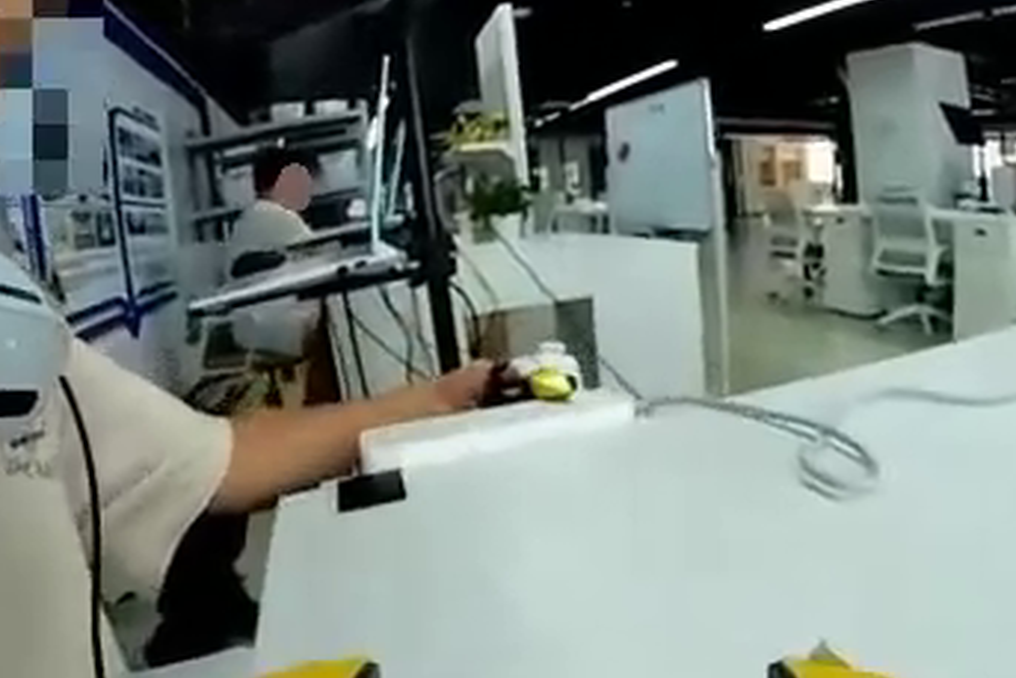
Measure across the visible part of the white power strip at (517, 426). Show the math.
Physical size ≈ 22.7 cm
Edge pixels: (362, 454), (634, 406)
Size in the image = √((634 − 362)² + (454 − 406)²) = 276 px
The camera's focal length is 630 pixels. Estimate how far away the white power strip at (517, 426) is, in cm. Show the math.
Distance from the camera = focal length × physical size ÷ size in the image = 630 × 22.7 ÷ 276 = 51.8 cm
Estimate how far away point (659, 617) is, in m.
0.270
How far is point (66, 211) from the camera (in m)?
1.939
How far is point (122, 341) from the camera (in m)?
2.524
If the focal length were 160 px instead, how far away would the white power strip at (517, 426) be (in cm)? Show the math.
Distance from the camera = focal length × physical size ÷ size in the image = 160 × 22.7 ÷ 276 = 13.2 cm
